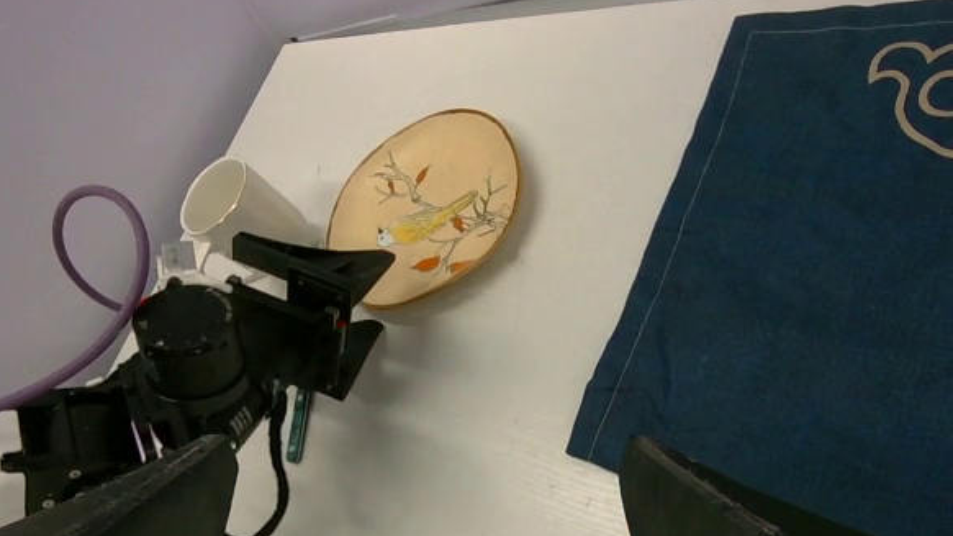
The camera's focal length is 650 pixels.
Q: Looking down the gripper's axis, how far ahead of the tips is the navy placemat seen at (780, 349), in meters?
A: 0.173
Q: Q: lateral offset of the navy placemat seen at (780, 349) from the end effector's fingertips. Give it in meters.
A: 0.212 to the right
